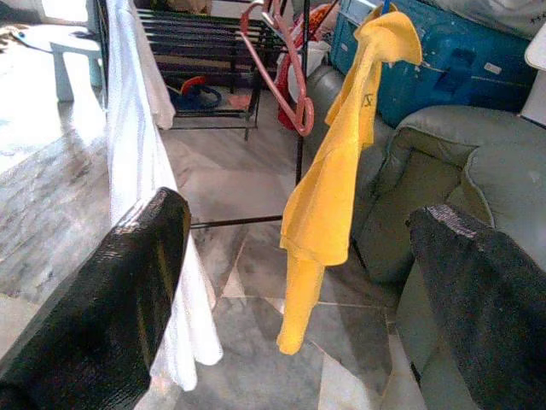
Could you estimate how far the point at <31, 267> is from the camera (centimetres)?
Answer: 91.7 centimetres
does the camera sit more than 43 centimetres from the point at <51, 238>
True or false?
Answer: True
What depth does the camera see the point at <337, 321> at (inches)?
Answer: 36.8 inches
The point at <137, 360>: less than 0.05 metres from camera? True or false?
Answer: False
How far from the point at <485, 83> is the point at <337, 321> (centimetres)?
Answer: 69.7 centimetres
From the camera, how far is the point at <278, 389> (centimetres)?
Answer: 78.4 centimetres
